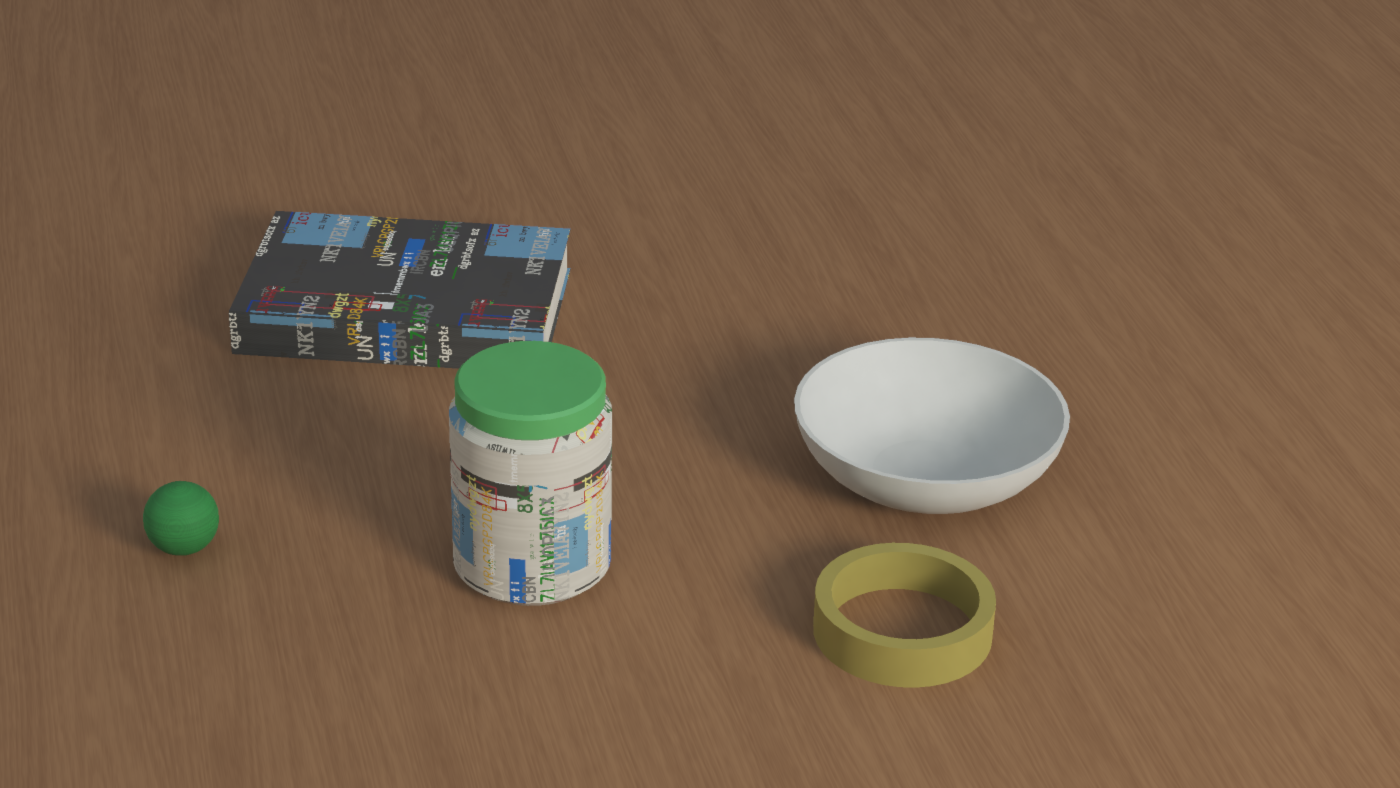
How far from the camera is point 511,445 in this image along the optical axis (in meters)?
1.33

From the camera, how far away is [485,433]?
1.34m

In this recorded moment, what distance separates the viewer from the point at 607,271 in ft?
5.56

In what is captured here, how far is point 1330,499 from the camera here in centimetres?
149.1

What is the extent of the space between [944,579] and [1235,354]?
1.073 feet

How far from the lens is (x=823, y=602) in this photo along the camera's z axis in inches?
53.38

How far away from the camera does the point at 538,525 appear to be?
1.35m

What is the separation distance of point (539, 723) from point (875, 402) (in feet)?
1.09

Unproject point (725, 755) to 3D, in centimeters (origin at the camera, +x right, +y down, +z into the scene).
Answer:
(1.2, 17.5, 128.8)

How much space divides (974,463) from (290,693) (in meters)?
0.42

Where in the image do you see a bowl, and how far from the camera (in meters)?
(931,423), 1.537 meters

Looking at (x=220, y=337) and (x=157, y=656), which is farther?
(x=220, y=337)

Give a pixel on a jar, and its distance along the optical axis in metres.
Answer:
(531, 472), 1.337 metres

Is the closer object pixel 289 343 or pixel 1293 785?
pixel 1293 785

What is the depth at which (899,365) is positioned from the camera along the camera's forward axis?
154.3 centimetres

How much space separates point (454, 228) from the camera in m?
1.68

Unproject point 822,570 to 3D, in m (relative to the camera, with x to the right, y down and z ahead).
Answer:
(0.064, 0.092, 1.380)

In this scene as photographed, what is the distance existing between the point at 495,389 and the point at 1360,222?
70.4 centimetres

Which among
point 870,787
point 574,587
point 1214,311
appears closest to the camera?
point 870,787
